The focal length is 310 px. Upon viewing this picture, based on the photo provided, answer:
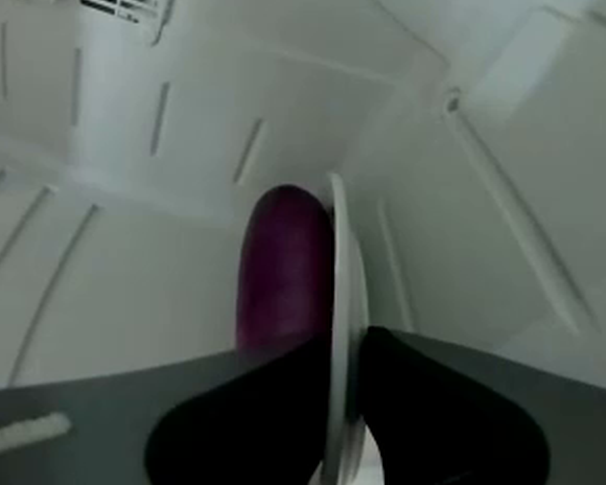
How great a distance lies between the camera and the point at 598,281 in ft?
0.22

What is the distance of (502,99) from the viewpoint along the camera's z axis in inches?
4.23

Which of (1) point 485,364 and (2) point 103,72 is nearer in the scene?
(1) point 485,364

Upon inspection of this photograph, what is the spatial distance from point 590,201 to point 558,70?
5.4cm

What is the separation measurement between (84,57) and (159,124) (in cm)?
6.5

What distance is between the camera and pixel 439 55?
144 millimetres

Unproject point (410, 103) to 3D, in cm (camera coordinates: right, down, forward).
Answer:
(6.3, -8.3, 16.8)

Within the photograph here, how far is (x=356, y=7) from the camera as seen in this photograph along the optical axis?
134 mm

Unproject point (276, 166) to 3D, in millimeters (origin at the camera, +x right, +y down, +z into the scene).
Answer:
(-19, -53, 218)

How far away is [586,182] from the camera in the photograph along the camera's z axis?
7.3cm

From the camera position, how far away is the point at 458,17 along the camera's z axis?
12.7cm

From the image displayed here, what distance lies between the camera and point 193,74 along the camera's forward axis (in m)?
0.17

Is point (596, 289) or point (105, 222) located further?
point (105, 222)

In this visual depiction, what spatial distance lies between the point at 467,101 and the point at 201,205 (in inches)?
8.01

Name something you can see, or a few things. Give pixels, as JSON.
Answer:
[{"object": "eggplant", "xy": [283, 262]}, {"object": "thin white plate", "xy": [343, 262]}]

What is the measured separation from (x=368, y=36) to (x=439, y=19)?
1.61 inches

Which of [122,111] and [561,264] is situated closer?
[561,264]

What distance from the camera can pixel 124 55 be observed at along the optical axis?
0.16 metres
